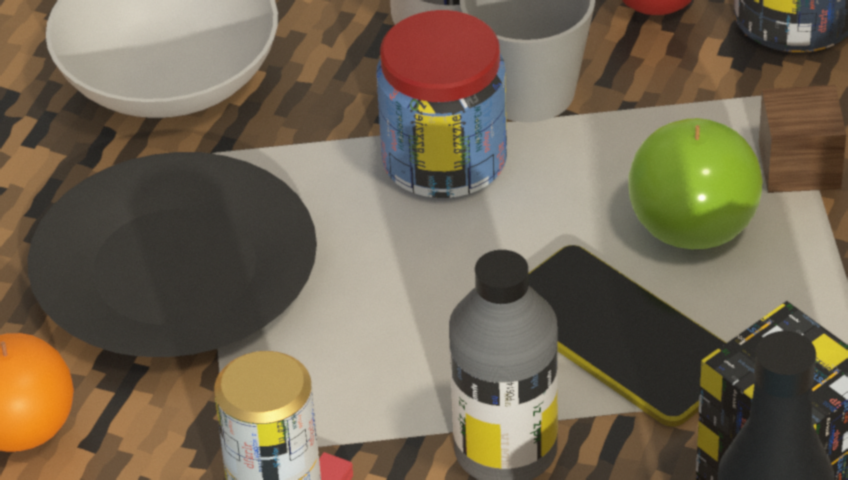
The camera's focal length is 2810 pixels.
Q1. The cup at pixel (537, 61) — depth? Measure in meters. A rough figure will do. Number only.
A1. 1.8

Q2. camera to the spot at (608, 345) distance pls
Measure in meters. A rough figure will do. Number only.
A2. 1.7

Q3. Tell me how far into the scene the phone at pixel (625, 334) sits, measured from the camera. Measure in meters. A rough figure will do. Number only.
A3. 1.7

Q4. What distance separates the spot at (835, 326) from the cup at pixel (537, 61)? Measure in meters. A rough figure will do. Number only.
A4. 0.3

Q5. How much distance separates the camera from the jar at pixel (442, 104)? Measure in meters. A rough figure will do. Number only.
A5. 1.8

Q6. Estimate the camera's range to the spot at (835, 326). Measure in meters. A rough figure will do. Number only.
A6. 1.7

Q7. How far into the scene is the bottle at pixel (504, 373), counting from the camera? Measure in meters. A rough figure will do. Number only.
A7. 1.6

